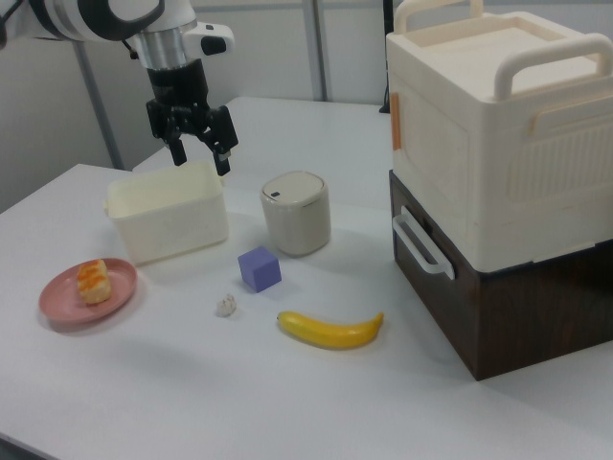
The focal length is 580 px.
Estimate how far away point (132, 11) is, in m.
0.67
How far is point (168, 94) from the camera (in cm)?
78.9
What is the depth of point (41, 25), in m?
0.70
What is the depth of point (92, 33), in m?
0.67
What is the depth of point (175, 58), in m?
0.76
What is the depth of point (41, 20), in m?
0.69
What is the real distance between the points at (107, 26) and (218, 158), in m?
0.24
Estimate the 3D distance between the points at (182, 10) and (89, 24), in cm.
13.4
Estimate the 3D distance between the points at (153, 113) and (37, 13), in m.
0.22
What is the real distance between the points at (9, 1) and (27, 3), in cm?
1.9
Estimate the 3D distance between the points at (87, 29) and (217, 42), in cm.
17.1
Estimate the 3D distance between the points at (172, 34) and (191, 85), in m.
0.07
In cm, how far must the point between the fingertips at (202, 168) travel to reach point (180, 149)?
5.0
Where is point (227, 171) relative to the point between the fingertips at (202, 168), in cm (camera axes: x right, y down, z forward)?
4.2, 0.8, -3.2
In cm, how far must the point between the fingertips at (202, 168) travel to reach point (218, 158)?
5.6
